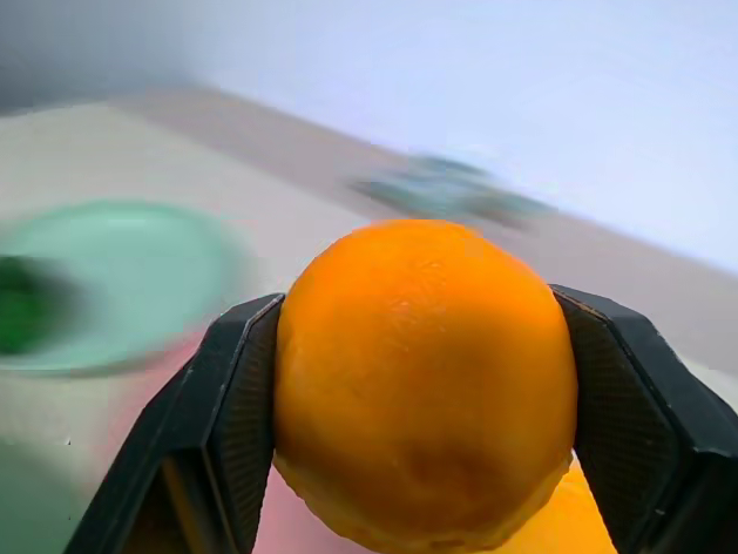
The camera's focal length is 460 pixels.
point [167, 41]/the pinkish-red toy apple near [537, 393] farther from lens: Pinkish-red toy apple not visible.
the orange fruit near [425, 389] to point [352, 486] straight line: 1.9 cm.
